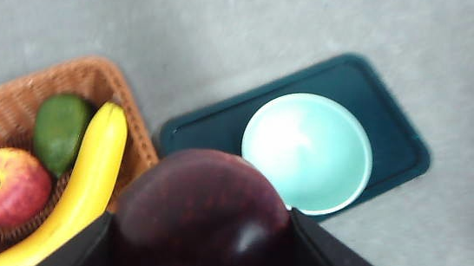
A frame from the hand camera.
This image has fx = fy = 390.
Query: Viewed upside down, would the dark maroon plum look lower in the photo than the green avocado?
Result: No
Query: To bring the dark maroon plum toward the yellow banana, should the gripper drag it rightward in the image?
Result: No
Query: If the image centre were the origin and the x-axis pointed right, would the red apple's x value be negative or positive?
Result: Negative
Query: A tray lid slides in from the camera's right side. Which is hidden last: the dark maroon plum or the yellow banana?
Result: The yellow banana
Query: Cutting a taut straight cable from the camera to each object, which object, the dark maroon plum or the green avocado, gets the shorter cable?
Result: The dark maroon plum
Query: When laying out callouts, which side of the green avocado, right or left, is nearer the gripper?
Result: Right
